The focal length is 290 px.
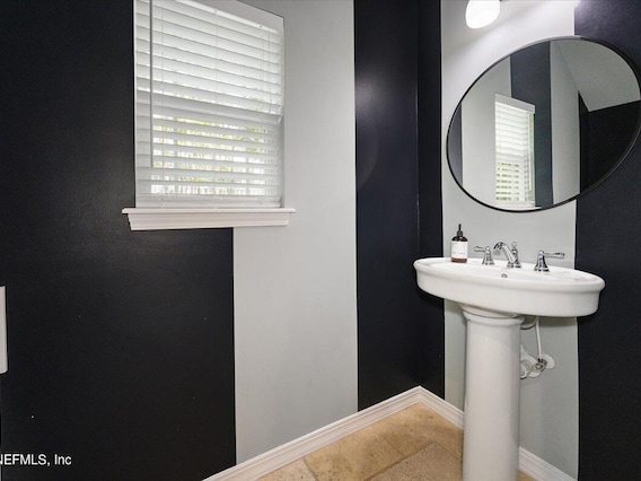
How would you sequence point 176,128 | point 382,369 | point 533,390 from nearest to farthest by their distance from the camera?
1. point 176,128
2. point 533,390
3. point 382,369

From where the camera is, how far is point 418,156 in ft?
5.86

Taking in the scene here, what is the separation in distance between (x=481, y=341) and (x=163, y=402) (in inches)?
47.9

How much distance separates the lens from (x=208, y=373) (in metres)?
1.16

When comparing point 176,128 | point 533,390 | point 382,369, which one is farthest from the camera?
point 382,369

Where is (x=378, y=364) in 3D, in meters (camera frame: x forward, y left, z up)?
(1.66, -0.32, -0.69)

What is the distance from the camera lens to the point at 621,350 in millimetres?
1084

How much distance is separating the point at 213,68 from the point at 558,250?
5.14ft

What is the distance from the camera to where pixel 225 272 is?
1.19 m

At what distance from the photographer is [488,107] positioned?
4.82 ft

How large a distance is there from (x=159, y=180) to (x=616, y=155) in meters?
1.65

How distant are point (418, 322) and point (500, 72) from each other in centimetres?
138

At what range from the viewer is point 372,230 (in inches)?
63.4

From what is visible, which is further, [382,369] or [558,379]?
[382,369]

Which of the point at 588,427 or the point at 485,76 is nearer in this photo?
the point at 588,427

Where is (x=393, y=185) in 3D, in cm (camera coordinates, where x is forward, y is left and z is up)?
(168, -41, 31)

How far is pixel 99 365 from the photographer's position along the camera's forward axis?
0.97m

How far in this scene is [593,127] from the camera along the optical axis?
1153 mm

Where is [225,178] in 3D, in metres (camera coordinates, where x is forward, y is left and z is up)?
(1.18, 0.39, 0.25)

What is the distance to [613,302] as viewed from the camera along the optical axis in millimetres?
1100

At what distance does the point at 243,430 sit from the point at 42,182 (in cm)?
118

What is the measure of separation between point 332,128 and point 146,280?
3.48 feet
